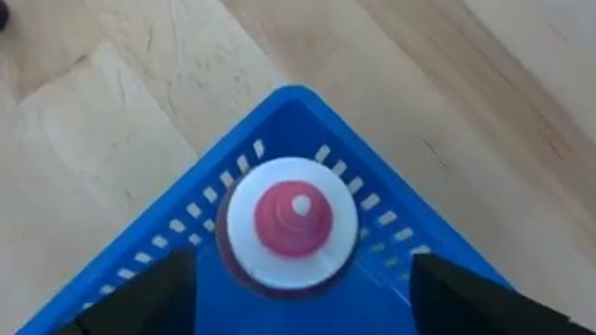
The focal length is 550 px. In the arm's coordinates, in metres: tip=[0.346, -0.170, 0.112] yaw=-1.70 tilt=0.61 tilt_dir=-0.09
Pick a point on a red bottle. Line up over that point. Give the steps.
Red bottle: at (290, 222)
Going straight down, the gripper lands at: (306, 273)
Offset right in the picture: about -0.003 m
Offset up in the picture: about 0.009 m
Picture right, in the arm's axes = (cos(yaw), sin(yaw)) = (cos(-1.70), sin(-1.70)) = (-0.129, -0.992)
Picture up, in the arm's axes = (-sin(yaw), cos(yaw)) = (0.992, -0.129)
Move = offset right * picture right + offset up * picture up = -0.003 * (-0.129, -0.992) + 0.009 * (0.992, -0.129) = (0.009, 0.002) m
New position = tip + move = (0.346, -0.170) + (0.009, 0.002) = (0.355, -0.168) m
Length of the move = sqrt(0.009^2 + 0.002^2) = 0.009 m
Lined up before moving (within 0.02 m)? 0.009 < 0.02, so yes
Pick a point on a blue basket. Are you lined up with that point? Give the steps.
Blue basket: at (107, 274)
Going straight down, the gripper lands at: (306, 273)
Offset right in the picture: about -0.053 m
Offset up in the picture: about 0.004 m
Picture right, in the arm's axes = (cos(yaw), sin(yaw)) = (cos(-1.70), sin(-1.70)) = (-0.129, -0.992)
Picture up, in the arm's axes = (-sin(yaw), cos(yaw)) = (0.992, -0.129)
Move = offset right * picture right + offset up * picture up = -0.053 * (-0.129, -0.992) + 0.004 * (0.992, -0.129) = (0.011, 0.052) m
New position = tip + move = (0.346, -0.170) + (0.011, 0.052) = (0.357, -0.118) m
Length of the move = sqrt(0.011^2 + 0.052^2) = 0.053 m
Lined up (within 0.02 m)? 0.053 >= 0.02, so no
